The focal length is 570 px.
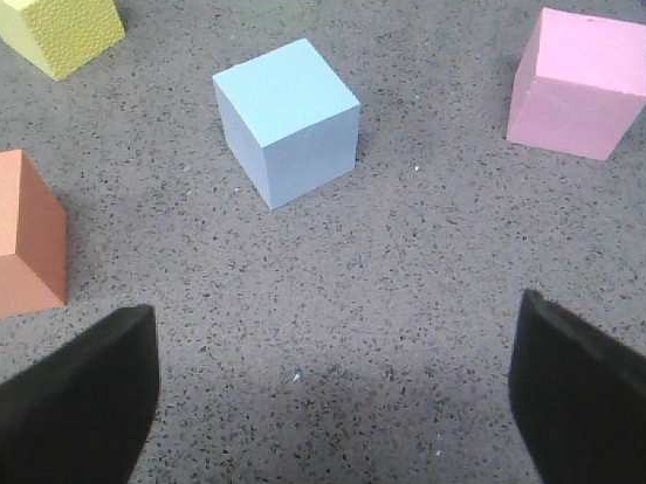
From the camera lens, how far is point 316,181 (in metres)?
0.344

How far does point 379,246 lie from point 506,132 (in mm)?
121

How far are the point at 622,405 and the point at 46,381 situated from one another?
0.078 m

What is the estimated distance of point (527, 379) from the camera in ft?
0.345

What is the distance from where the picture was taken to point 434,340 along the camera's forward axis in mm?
302

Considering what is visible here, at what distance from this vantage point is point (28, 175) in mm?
290

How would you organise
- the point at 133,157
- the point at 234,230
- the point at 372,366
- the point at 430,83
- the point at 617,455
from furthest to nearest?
the point at 430,83 > the point at 133,157 > the point at 234,230 > the point at 372,366 > the point at 617,455

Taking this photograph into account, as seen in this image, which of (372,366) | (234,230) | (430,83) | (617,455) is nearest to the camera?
(617,455)

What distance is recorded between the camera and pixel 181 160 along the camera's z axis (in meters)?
0.359

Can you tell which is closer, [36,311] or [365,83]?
[36,311]

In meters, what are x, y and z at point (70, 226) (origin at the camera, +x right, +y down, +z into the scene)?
(-0.145, -0.009, 0.336)

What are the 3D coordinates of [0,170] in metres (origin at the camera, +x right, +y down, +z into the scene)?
(-0.155, -0.035, 0.281)

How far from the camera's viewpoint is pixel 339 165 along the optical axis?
0.344 meters

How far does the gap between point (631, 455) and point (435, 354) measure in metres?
0.224

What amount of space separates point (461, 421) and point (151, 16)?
0.348 meters

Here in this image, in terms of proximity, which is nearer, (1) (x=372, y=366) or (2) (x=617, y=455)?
(2) (x=617, y=455)

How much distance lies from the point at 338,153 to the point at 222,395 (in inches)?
5.75

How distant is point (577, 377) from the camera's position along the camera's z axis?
90 millimetres

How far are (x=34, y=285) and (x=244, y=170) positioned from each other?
0.434 feet

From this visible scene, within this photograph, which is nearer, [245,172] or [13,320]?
[13,320]

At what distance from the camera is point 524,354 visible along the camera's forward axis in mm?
106

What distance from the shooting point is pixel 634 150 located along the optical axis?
1.190ft

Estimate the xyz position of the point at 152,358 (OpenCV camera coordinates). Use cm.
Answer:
(-3.2, 2.2, 10.9)
